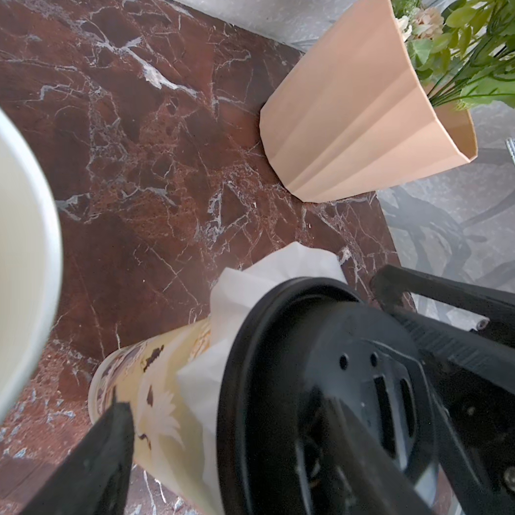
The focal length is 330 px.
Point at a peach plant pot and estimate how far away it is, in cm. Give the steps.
Pixel: (356, 135)
Opposite edges: (264, 146), (415, 74)
Apparent size = sqrt((415 - 264)^2 + (146 - 74)^2) = 167 px
True size ≈ 17.4 cm
Depth = focal length * true size / apparent size = 330 * 17.4 / 167 = 34.4 cm
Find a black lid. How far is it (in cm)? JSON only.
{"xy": [316, 345], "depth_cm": 9.1}
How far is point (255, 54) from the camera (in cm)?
47.4
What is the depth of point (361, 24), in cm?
30.3
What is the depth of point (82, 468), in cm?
6.9
